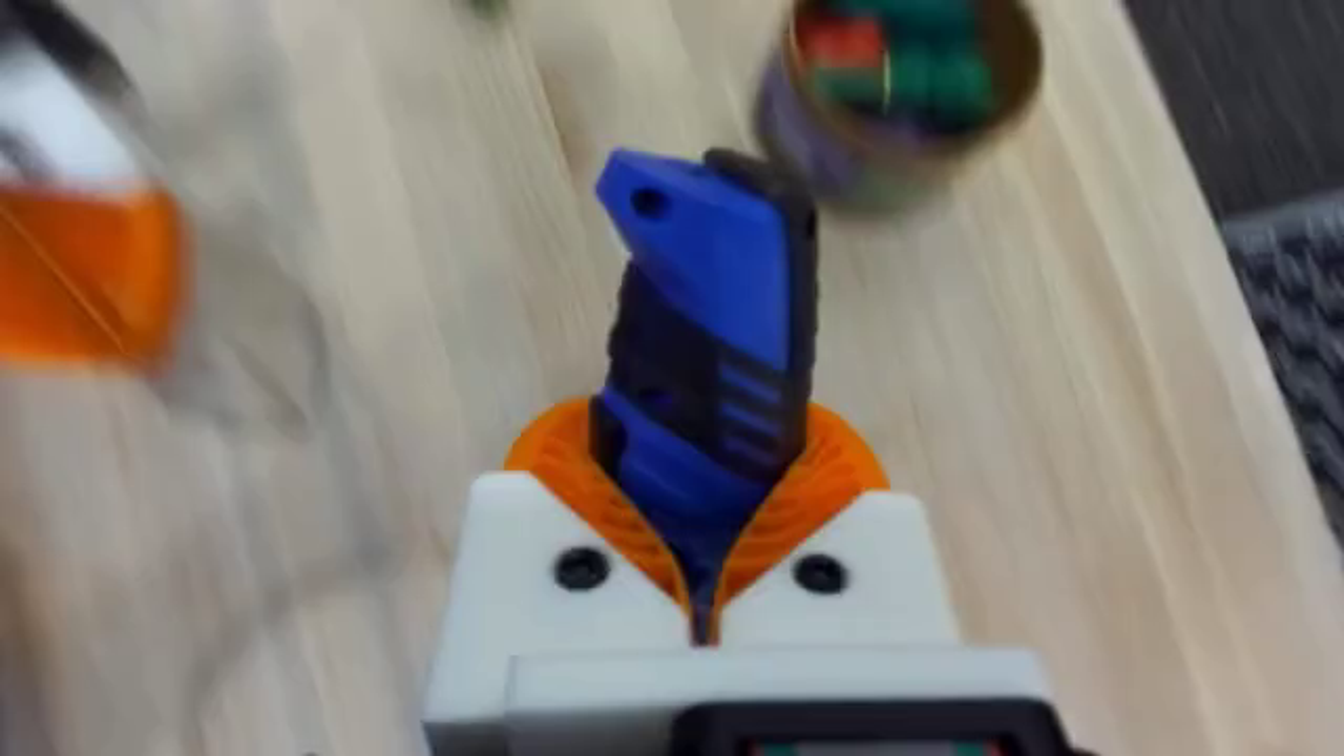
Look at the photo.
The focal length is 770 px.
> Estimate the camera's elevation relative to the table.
42.6 centimetres.
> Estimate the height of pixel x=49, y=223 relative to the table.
18.3 centimetres.
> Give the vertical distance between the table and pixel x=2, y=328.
17.5 centimetres.
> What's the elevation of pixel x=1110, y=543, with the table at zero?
0.0 centimetres.
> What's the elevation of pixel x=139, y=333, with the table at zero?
17.4 centimetres.
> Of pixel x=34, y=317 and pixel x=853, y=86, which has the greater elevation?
Pixel x=34, y=317.
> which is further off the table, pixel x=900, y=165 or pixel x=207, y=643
Pixel x=900, y=165.
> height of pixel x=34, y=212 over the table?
18.4 centimetres.
